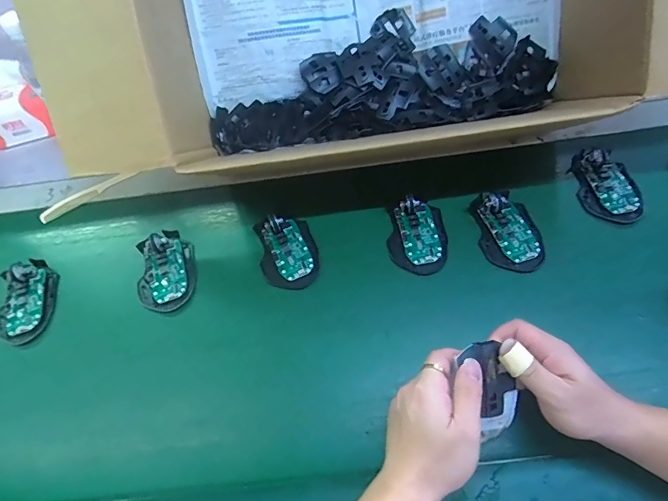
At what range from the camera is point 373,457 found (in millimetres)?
428

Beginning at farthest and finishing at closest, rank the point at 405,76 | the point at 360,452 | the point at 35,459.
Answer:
the point at 405,76 → the point at 35,459 → the point at 360,452

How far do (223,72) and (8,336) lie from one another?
44.4cm

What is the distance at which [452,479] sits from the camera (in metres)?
0.322

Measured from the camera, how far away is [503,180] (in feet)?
2.077

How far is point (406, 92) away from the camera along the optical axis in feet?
1.929

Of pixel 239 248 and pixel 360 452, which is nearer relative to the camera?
pixel 360 452

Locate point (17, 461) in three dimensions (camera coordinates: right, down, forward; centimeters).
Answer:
(-34.8, 23.2, 47.8)

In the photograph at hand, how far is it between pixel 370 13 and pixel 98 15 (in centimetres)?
34.4

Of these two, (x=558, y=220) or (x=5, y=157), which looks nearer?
(x=558, y=220)

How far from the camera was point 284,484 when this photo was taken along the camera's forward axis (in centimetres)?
43.3

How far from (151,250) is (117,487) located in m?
0.277

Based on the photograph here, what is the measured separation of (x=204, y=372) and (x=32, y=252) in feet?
1.059

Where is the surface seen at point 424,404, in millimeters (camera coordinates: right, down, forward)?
(74, 126, 344)

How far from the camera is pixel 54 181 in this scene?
2.224 ft

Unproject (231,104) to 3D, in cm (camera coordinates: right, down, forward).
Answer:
(-14.9, -21.3, 62.4)

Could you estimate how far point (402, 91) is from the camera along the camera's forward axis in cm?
58.8

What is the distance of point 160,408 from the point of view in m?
0.490

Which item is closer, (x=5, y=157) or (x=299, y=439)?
(x=299, y=439)

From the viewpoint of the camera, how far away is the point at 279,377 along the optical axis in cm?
48.8

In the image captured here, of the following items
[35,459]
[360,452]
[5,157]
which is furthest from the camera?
[5,157]

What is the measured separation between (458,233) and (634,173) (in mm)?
254

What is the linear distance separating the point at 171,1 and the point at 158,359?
437 millimetres
